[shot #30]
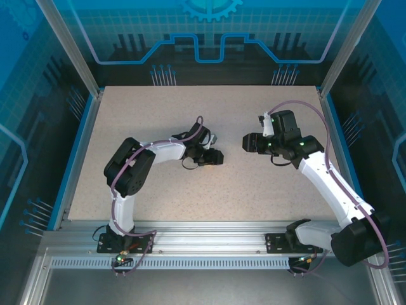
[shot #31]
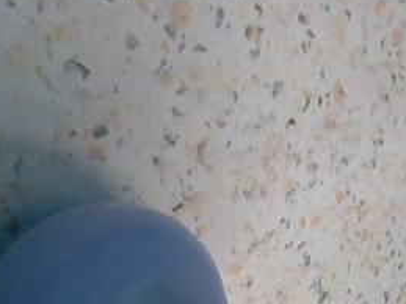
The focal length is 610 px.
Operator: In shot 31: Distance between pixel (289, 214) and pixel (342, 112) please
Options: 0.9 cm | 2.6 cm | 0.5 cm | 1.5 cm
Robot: 2.6 cm
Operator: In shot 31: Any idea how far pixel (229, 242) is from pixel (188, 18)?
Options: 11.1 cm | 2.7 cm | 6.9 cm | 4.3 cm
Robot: 4.3 cm
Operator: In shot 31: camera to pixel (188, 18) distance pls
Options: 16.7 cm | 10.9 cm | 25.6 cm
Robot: 10.9 cm
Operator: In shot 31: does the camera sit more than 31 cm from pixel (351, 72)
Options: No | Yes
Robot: No
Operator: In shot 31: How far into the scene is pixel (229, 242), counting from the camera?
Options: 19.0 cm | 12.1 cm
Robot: 12.1 cm
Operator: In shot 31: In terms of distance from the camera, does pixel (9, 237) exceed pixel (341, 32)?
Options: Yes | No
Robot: No
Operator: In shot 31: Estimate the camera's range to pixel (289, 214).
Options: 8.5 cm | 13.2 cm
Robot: 13.2 cm
